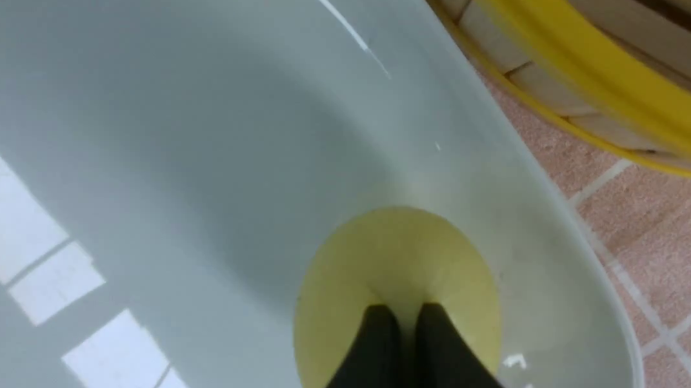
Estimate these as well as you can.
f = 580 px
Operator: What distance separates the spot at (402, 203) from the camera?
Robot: I'd estimate 6.4 in.
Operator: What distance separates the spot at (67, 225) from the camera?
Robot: I'd estimate 6.9 in.
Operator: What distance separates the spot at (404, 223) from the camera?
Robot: I'd estimate 4.9 in.
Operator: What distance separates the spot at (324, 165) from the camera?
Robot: I'd estimate 6.6 in.
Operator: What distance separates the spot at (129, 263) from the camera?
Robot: I'd estimate 6.9 in.
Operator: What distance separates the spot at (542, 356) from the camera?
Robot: I'd estimate 6.1 in.
